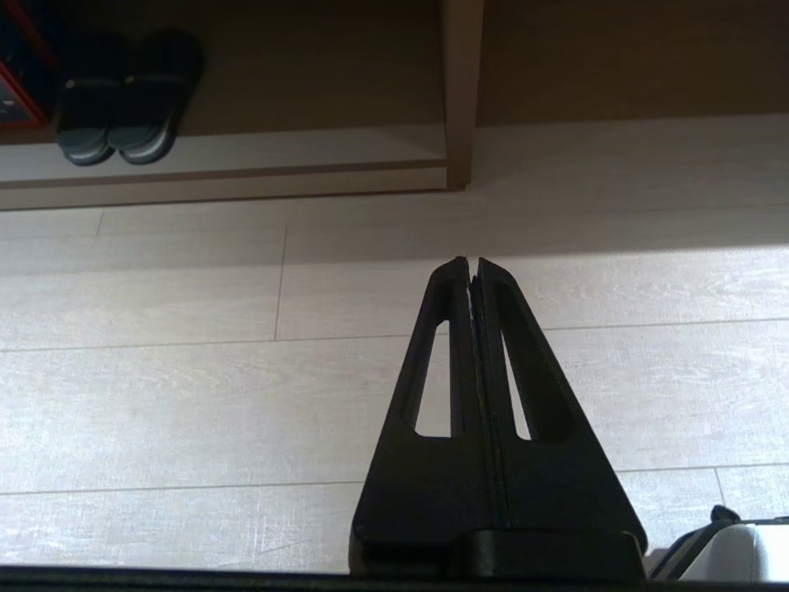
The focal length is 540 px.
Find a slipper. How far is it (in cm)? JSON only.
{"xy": [169, 58], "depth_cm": 88.7}
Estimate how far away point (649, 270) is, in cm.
80.2
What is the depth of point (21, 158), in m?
0.84
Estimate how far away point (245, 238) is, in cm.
84.9
